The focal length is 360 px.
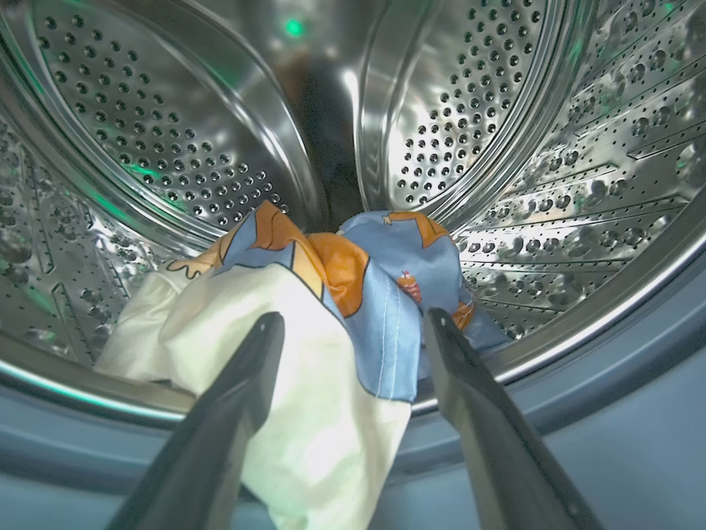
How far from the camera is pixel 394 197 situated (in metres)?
0.389

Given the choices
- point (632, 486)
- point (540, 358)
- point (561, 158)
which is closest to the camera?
point (632, 486)

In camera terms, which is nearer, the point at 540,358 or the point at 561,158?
the point at 540,358

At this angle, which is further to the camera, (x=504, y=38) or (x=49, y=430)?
(x=504, y=38)

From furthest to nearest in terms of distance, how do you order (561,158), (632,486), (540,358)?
1. (561,158)
2. (540,358)
3. (632,486)

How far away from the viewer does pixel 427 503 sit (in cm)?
12.4

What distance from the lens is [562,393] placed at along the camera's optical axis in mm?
130

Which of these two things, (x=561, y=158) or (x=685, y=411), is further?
(x=561, y=158)

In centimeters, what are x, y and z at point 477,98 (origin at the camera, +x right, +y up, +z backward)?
(12.1, 16.3, -34.6)

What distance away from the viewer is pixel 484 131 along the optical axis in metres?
0.364

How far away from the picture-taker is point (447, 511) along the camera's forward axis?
12.1cm

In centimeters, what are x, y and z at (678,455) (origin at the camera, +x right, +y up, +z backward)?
(9.5, -5.6, -10.0)

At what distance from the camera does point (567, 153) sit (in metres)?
0.309

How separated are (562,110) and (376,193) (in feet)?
0.618

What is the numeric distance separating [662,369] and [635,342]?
1.2cm

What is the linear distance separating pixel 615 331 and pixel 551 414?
39mm

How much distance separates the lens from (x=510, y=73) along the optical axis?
335 millimetres

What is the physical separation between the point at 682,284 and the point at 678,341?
0.021 metres

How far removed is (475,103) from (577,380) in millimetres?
304

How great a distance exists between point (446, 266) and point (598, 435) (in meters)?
0.093

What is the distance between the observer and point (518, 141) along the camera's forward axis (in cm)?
35.3

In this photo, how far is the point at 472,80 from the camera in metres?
0.337

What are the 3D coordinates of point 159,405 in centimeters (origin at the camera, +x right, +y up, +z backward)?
(-6.9, -5.0, -13.0)
